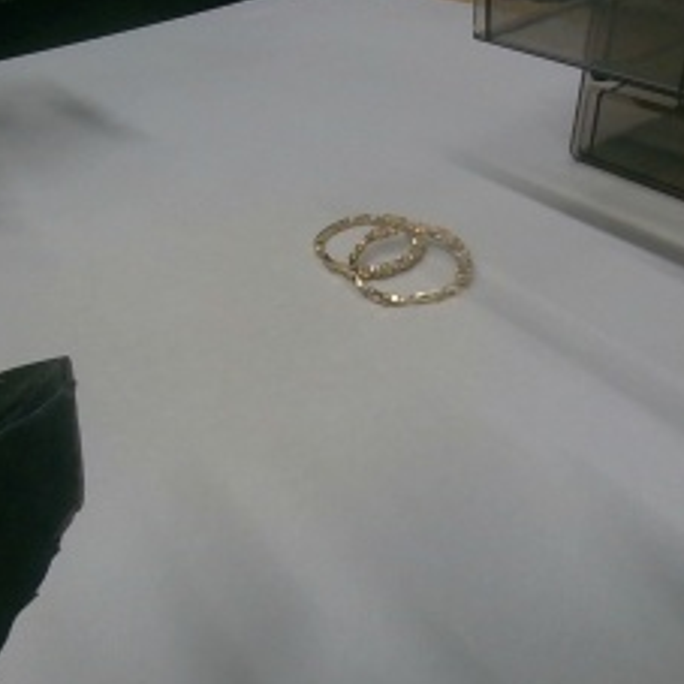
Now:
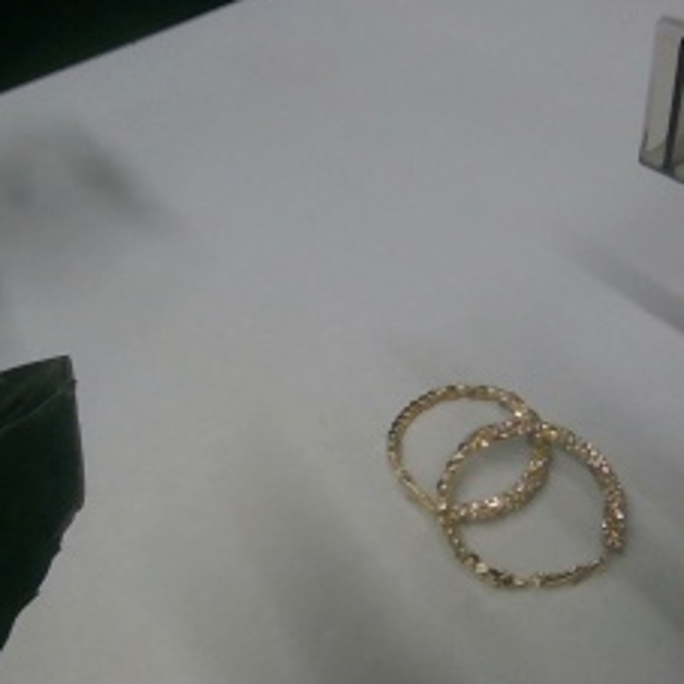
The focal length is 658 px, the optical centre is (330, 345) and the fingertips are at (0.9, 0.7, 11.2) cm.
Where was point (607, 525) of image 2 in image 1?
[458, 272]
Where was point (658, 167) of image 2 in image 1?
[483, 37]
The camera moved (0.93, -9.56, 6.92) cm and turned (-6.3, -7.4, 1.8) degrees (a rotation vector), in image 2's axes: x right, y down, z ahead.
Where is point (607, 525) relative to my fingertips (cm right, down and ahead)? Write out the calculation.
Match in image 1: (458, 272)
Lens distortion: small
Corrected for the turn = (458, 272) rotated by (6.3, 7.4, -1.8) degrees = (549, 188)
Disparity in y = 188 − 525 = -337 px
Pixels from centre = 188 − 345 = -157 px
Depth = (focal length × move down − pixels from centre × move ahead) ÷ disparity = (658 × (-9.56) − (-157) × 6.92) ÷ (-337) = (-6290.48 − (-1086.44)) ÷ (-337) = -5204.04 ÷ (-337) = 15.4 cm
Right of the camera = (x − centre x) × depth ÷ focal length = (607 − 330) × 15.4 ÷ 658 = 6.5 cm
Down from the camera = (y − centre y) × depth ÷ focal length = (525 − 345) × 15.4 ÷ 658 = 4.2 cm
From the fingertips = (right, down, depth) − fingertips = (6.5, 4.2, 15.4) − (0.9, 0.7, 11.2) = (5.6, 3.5, 4.2) cm
Between the fingers? no
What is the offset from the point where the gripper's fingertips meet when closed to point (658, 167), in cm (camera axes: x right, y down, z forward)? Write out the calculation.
Match in image 1: (483, 37)
Lens distortion: small
Corrected for the turn = (483, 37) rotated by (6.3, 7.4, -1.8) degrees = (577, -78)
Disparity in y = -78 − 167 = -245 px
Pixels from centre = -78 − 345 = -423 px
Depth = (focal length × move down − pixels from centre × move ahead) ÷ disparity = (658 × (-9.56) − (-423) × 6.92) ÷ (-245) = (-6290.48 − (-2927.16)) ÷ (-245) = -3363.32 ÷ (-245) = 13.7 cm
Right of the camera = (x − centre x) × depth ÷ focal length = (658 − 330) × 13.7 ÷ 658 = 6.8 cm
Down from the camera = (y − centre y) × depth ÷ focal length = (167 − 345) × 13.7 ÷ 658 = -3.7 cm
From the fingertips = (right, down, depth) − fingertips = (6.8, -3.7, 13.7) − (0.9, 0.7, 11.2) = (5.9, -4.4, 2.5) cm
Between the fingers? no
